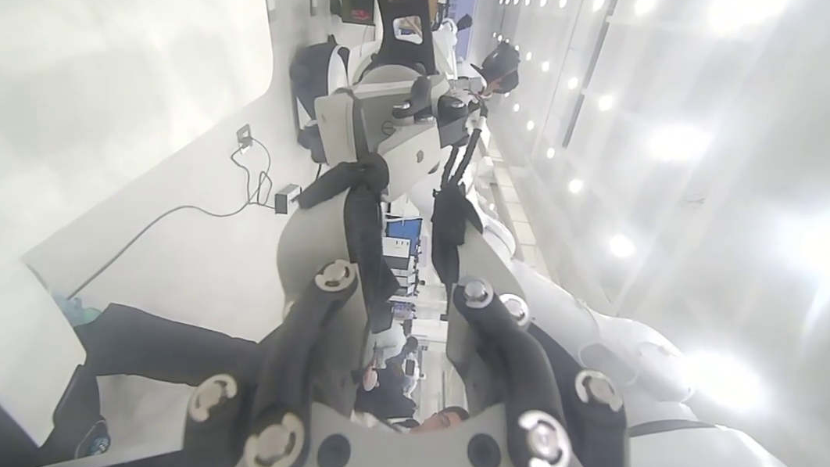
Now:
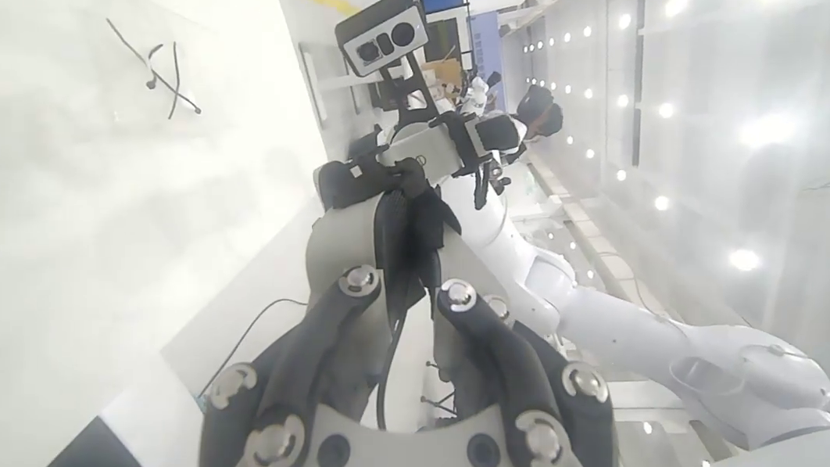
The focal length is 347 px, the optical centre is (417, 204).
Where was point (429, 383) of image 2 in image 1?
hidden
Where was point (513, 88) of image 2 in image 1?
[478, 37]
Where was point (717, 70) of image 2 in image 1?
[658, 78]
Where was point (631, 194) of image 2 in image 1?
[553, 171]
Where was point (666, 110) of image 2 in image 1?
[605, 102]
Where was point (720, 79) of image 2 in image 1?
[658, 87]
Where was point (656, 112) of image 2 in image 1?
[596, 101]
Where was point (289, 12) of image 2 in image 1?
out of view
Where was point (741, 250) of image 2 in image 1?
[621, 239]
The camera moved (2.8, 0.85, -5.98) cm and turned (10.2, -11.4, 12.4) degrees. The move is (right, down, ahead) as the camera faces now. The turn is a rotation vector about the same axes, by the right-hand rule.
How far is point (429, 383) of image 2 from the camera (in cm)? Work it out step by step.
Match in image 1: hidden, so can't triangulate
Depth ≈ 367.8 cm
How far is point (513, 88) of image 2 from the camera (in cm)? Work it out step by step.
Match in image 1: (478, 37)
Lens distortion: small
With the camera's turn undone = (478, 37) rotated by (-10.2, 11.4, -12.4) degrees = (514, 86)
Disparity in y = 86 − 88 = -2 px, too small to triangulate
Depth ≈ 671.2 cm
